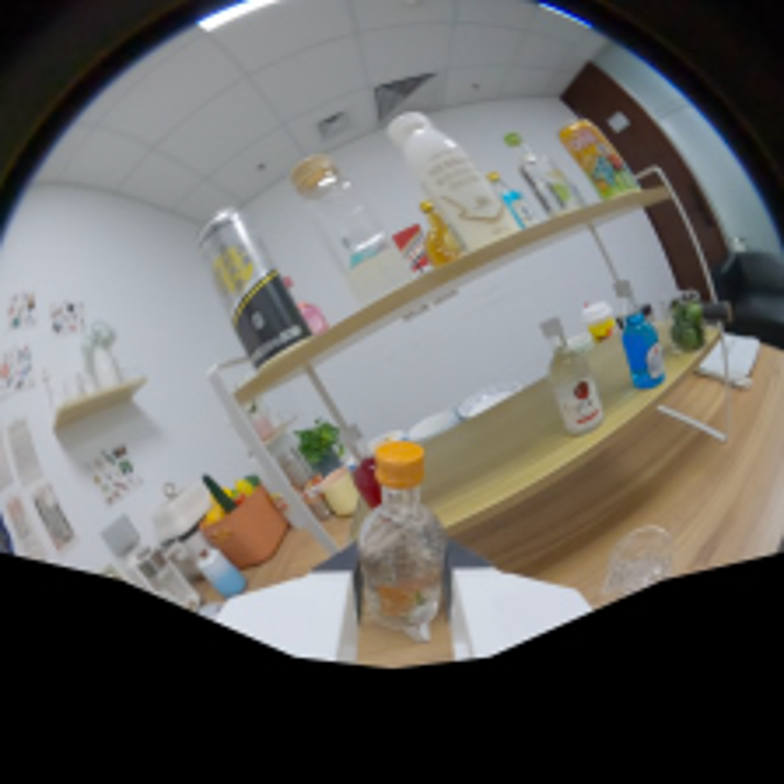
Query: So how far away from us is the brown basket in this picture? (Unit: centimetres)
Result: ~60.7 cm
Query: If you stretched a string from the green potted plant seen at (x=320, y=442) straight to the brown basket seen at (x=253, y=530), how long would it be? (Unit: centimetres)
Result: ~81.9 cm
